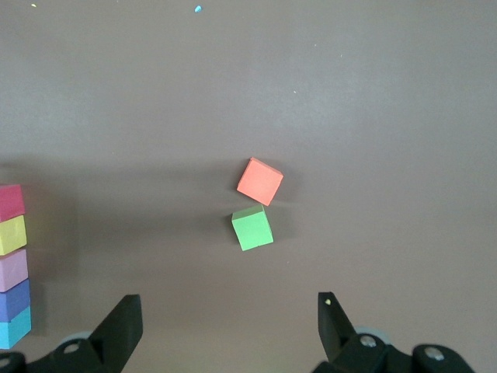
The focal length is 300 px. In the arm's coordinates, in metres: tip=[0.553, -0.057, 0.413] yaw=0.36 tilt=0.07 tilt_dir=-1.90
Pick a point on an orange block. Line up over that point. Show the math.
Orange block: at (259, 183)
Going straight down, the gripper lands at: (251, 187)
Gap right in the picture ≈ 0.015 m
Gap up in the picture ≈ 0.007 m
Picture right, in the arm's axes = (cos(yaw), sin(yaw)) = (cos(0.36), sin(0.36)) = (0.936, 0.352)
Picture up, in the arm's axes = (-sin(yaw), cos(yaw)) = (-0.352, 0.936)
Move = gap right × picture right + gap up × picture up = 0.015 × (0.936, 0.352) + 0.007 × (-0.352, 0.936) = (0.012, 0.012) m
Target = tip + move = (0.553, -0.057) + (0.012, 0.012) = (0.565, -0.045) m
Distance to move = √(0.012² + 0.012²) = 0.017 m
Already lined up (within 0.02 m)? 0.017 < 0.02, so yes
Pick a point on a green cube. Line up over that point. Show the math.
Green cube: at (251, 224)
Going straight down, the gripper lands at: (251, 187)
Gap right in the picture ≈ -0.001 m
Gap up in the picture ≈ -0.067 m
Picture right, in the arm's axes = (cos(yaw), sin(yaw)) = (cos(0.36), sin(0.36)) = (0.936, 0.352)
Picture up, in the arm's axes = (-sin(yaw), cos(yaw)) = (-0.352, 0.936)
Move = gap right × picture right + gap up × picture up = -0.001 × (0.936, 0.352) + (-0.067) × (-0.352, 0.936) = (0.023, -0.063) m
Target = tip + move = (0.553, -0.057) + (0.023, -0.063) = (0.576, -0.120) m
Distance to move = √(0.023² + (-0.063)²) = 0.067 m
Already lined up (within 0.02 m)? 0.067 ≥ 0.02, so no
